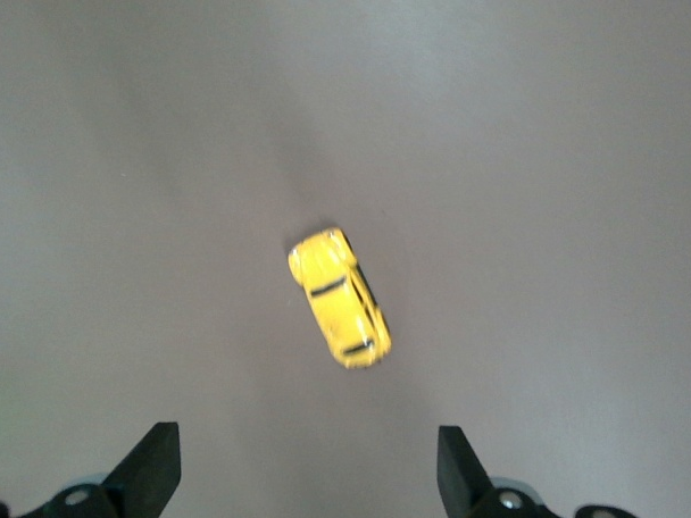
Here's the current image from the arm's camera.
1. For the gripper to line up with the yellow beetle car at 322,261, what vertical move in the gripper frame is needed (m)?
0.052 m up
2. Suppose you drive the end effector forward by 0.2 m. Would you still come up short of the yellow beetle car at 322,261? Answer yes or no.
No
